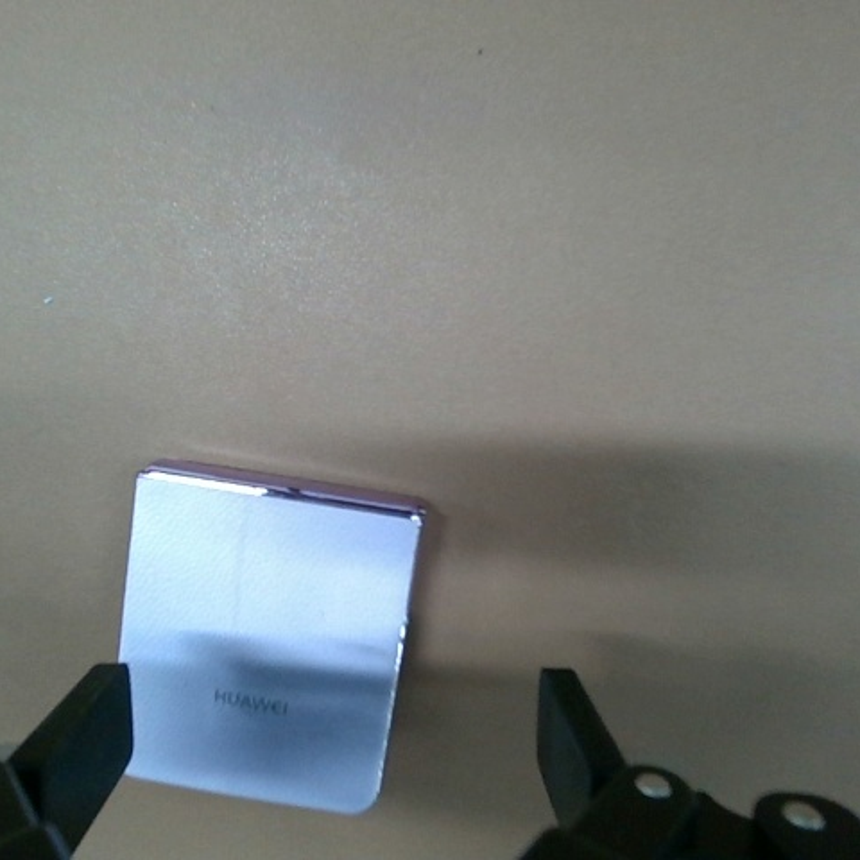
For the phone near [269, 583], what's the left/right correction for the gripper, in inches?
left 0.8
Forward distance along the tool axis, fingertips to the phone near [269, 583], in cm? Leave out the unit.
1.7
